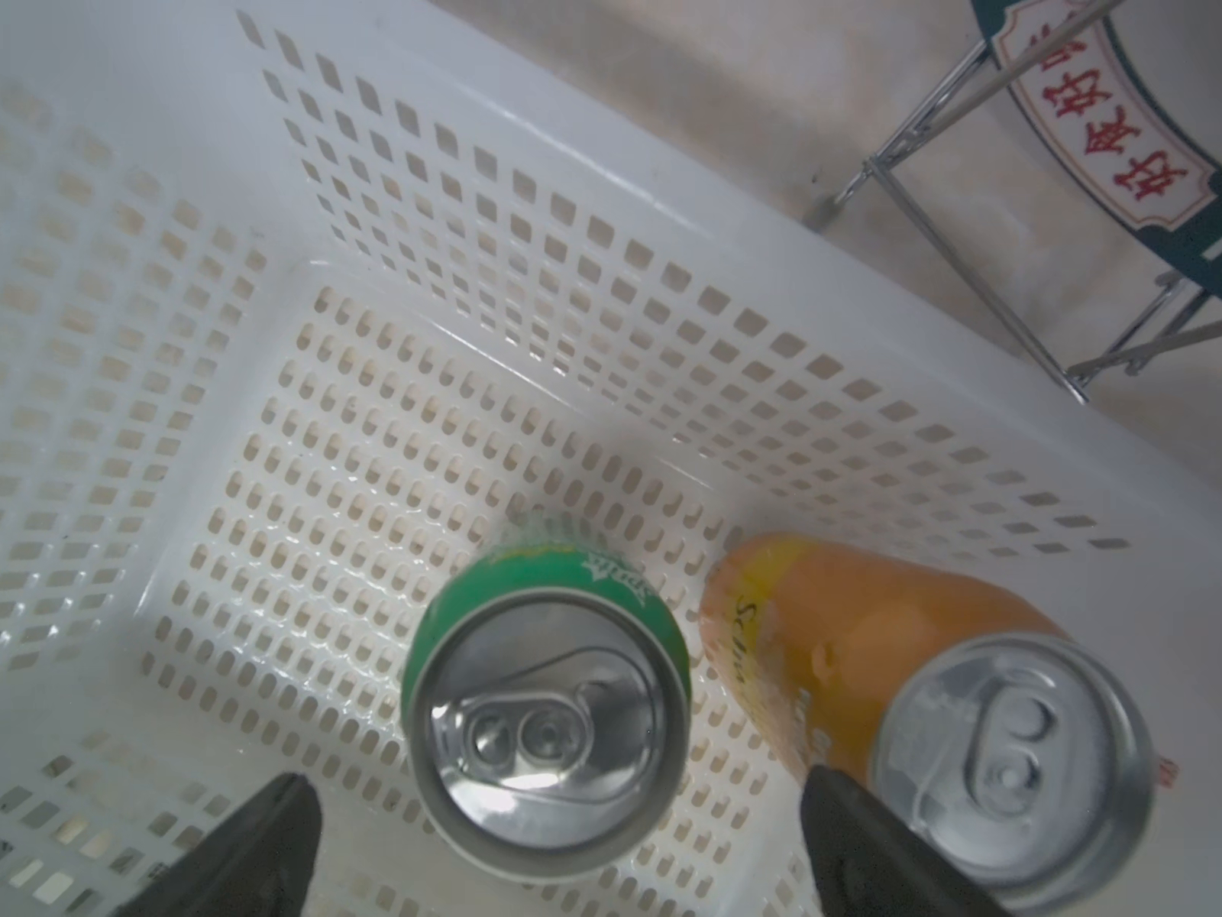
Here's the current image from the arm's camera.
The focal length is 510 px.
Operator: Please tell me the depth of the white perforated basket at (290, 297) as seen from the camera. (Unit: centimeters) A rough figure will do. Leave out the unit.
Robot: 20
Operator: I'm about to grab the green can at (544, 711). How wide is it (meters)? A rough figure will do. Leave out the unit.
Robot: 0.06
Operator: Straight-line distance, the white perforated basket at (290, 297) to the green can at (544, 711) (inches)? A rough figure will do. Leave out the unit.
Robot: 7
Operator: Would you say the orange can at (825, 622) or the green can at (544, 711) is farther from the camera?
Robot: orange can
